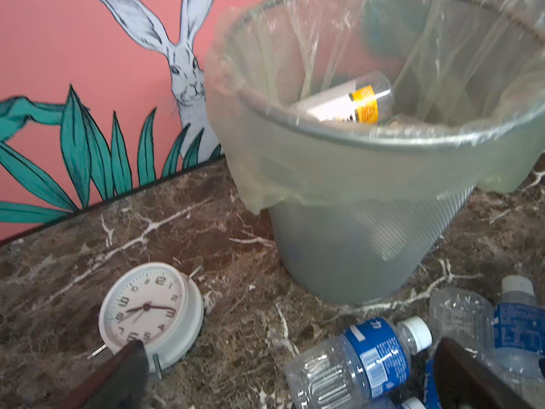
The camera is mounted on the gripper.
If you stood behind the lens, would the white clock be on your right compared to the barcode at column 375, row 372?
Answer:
no
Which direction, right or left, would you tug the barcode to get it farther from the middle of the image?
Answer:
right
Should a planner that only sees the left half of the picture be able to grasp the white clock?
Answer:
yes
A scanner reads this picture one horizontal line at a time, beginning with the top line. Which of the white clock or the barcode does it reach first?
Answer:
the white clock
